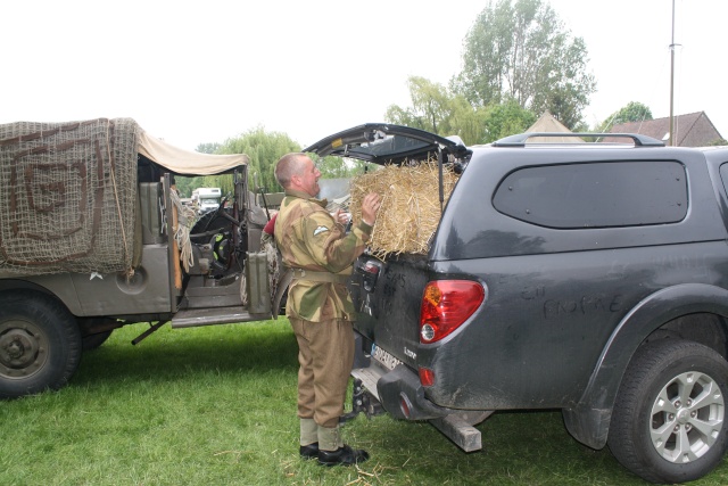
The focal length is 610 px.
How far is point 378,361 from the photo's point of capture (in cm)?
409

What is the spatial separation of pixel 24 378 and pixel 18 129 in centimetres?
225

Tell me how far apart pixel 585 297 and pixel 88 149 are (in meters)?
4.39

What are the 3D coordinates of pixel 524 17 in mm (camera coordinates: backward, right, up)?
(-60062, 15809, 22121)

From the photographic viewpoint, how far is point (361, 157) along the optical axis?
188 inches

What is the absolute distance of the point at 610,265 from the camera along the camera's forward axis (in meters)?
3.36

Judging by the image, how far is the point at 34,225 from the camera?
17.7 feet

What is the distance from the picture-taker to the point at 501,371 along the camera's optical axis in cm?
320

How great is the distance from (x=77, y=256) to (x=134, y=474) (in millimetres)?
2236

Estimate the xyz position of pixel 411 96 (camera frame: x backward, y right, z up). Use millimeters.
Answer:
(-45875, 3541, 11008)

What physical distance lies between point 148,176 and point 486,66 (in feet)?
191

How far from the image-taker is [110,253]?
17.9 ft

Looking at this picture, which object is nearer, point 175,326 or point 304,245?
point 304,245

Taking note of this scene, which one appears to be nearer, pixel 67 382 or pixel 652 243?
pixel 652 243

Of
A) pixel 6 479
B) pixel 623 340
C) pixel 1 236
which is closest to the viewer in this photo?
pixel 623 340

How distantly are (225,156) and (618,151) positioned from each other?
3983 millimetres

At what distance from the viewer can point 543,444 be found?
4340 mm

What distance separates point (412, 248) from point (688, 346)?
1.75 meters

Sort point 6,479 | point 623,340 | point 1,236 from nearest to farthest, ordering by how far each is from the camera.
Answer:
point 623,340 < point 6,479 < point 1,236

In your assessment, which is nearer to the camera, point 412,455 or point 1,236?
point 412,455

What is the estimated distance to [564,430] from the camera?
15.0 ft

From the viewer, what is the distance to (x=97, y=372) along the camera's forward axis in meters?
6.48

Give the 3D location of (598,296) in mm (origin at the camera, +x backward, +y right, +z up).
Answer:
(-3311, 1272, -289)
